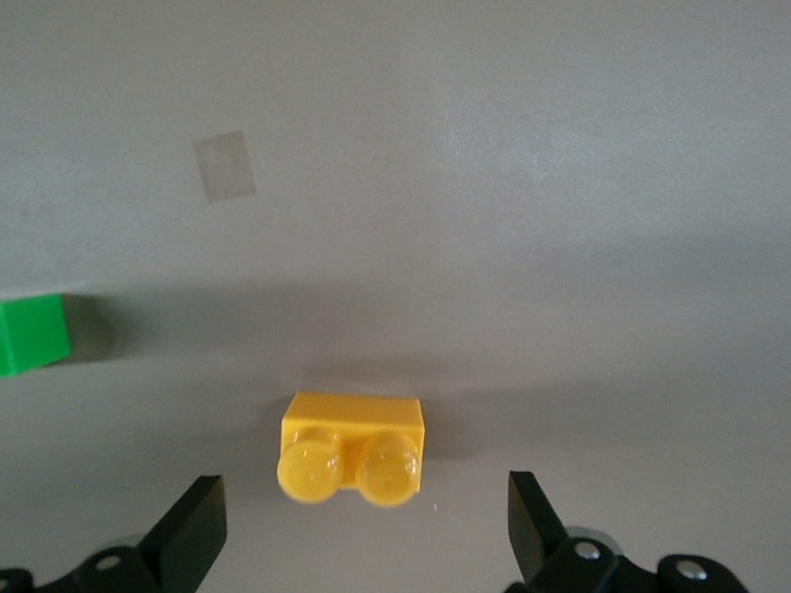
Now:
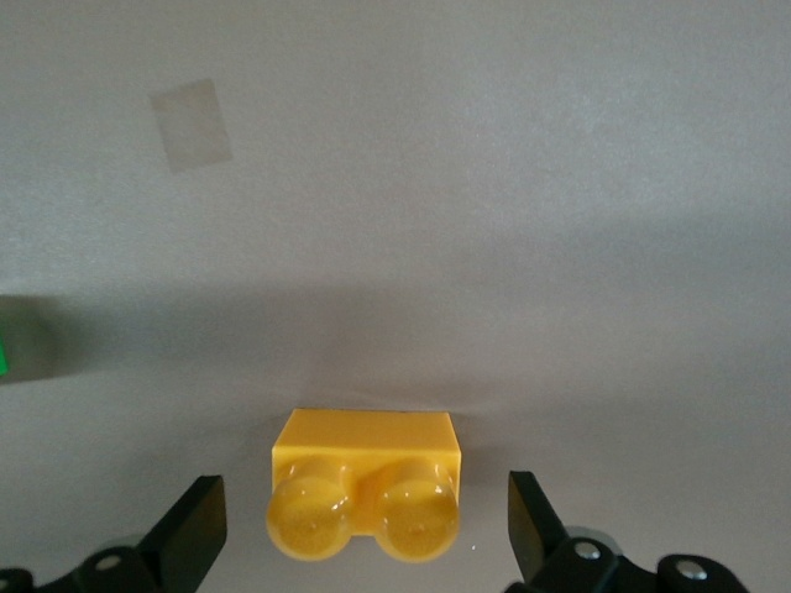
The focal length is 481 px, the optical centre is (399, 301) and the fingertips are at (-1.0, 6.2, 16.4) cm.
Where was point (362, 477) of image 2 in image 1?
[349, 443]
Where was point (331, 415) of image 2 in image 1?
[327, 398]
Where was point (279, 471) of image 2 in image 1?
[287, 437]
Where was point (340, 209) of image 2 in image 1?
[340, 236]
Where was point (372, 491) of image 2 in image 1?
[357, 452]
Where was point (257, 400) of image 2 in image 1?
[268, 384]
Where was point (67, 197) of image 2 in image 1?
[124, 219]
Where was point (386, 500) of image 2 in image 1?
[366, 460]
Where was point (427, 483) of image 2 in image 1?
[397, 449]
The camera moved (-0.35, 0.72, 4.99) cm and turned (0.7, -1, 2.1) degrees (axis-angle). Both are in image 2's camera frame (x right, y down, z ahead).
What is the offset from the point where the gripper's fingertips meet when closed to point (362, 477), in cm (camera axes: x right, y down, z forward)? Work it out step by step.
Same point in image 1: (349, 443)
Lens distortion: small
With the camera's turn undone = (349, 443) rotated by (-0.7, 1, -2.1) degrees = (363, 451)
Disparity in y = 451 - 477 = -26 px
Pixels from centre = 451 - 301 = 150 px
Depth = (focal length * move down - pixels from centre * move ahead) / disparity = (481 * 0.72 - 150 * 4.99) / (-26) = (346.32 - 748.5) / (-26) = -402.18 / (-26) = 15.5 cm
Right of the camera = (x - centre x) * depth / focal length = (362 - 399) * 15.5 / 481 = -1.2 cm
Down from the camera = (y - centre y) * depth / focal length = (477 - 301) * 15.5 / 481 = 5.7 cm
Offset = (right, down, depth) - fingertips = (-1.2, 5.7, 15.5) - (-1.0, 6.2, 16.4) = (-0.2, -0.5, -0.9) cm
Between the fingers? yes
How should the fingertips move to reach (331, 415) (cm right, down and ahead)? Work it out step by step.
Same point in image 1: (327, 398)
Lens distortion: small
With the camera's turn undone = (327, 398) rotated by (-0.7, 1, -2.1) degrees = (339, 406)
Disparity in y = 406 - 415 = -9 px, too small to triangulate
Depth: about 18.4 cm
Right of the camera = (x - centre x) * depth / focal length = (331 - 399) * 18.4 / 481 = -2.6 cm
Down from the camera = (y - centre y) * depth / focal length = (415 - 301) * 18.4 / 481 = 4.4 cm
Offset = (right, down, depth) - fingertips = (-2.6, 4.4, 18.4) - (-1.0, 6.2, 16.4) = (-1.6, -1.8, 2.0) cm
Between the fingers? no
